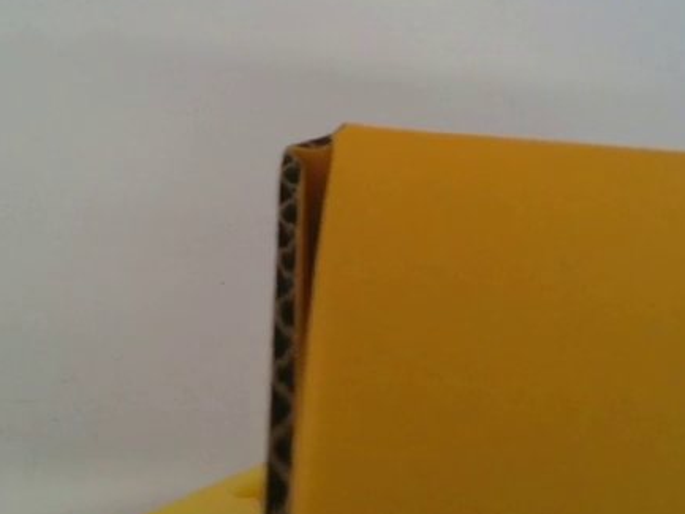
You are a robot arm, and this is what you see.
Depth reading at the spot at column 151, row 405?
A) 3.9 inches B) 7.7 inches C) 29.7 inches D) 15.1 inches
B) 7.7 inches
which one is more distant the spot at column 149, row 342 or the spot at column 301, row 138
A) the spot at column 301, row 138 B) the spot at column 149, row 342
A) the spot at column 301, row 138
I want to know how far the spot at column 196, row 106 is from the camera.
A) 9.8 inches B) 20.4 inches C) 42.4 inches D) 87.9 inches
A) 9.8 inches
